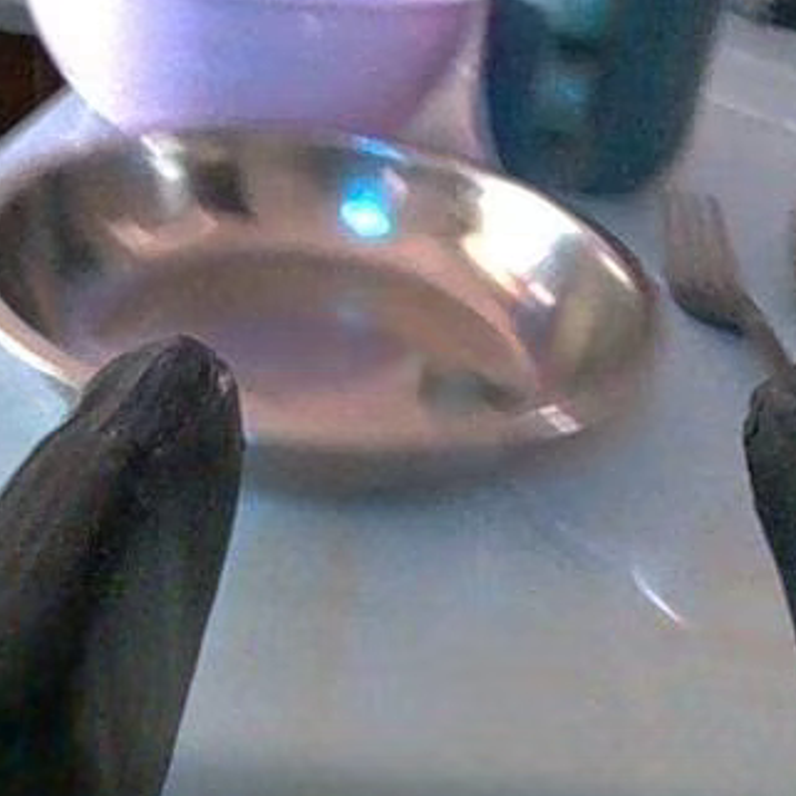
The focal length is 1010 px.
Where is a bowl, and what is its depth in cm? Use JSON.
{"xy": [177, 16], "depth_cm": 24.8}
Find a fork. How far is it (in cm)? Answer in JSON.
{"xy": [700, 259], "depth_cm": 30.8}
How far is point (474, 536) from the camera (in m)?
0.179
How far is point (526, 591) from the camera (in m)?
0.171
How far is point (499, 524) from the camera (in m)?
0.184
